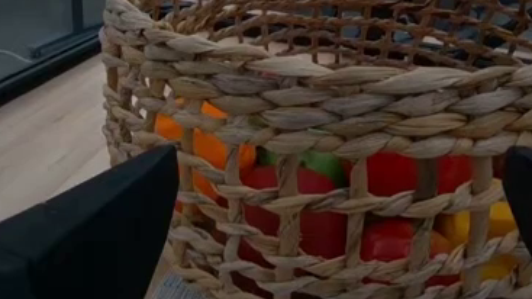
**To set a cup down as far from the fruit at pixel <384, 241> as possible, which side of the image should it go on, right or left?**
Left.

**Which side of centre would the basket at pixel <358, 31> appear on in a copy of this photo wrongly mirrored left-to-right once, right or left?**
Left.

